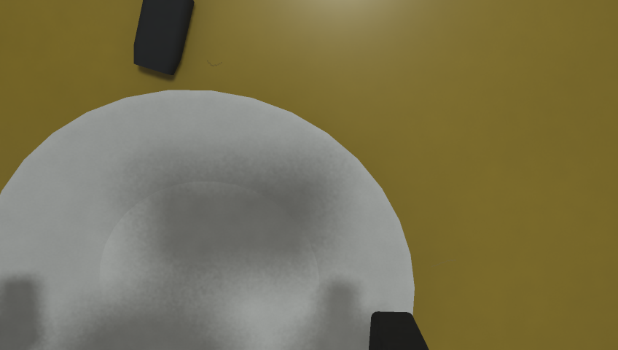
Q1. What left/right and up/down correction puts the USB stick dead ahead of the jaws? [inches] Format: JSON Count right and down as positive.
A1. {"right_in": -0.4, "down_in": -3.3}

Q2. Which is closer, point <584, 331> or point <218, 140>, to the gripper fingertips? Format: JSON
A2. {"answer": "point <218, 140>"}

Q3. In the left-right direction, how far is point <339, 334> from the fingers? [inches] Format: JSON Count right as positive.
A3. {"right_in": 2.0}

Q4. Looking down the gripper's axis, how far ahead of the tips is the plate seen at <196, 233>? [inches] Format: JSON
A4. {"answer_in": 2.2}

Q5. how far forward along the gripper's axis is the USB stick relative to the finger tips
[inches] Format: JSON
A5. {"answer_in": 1.9}

